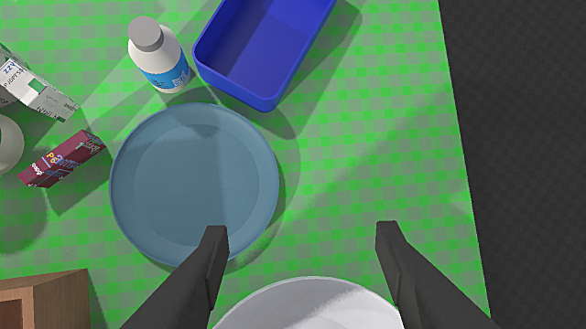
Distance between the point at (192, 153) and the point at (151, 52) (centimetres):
12.4
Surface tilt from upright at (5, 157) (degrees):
0
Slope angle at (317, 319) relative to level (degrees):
2
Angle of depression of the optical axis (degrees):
80
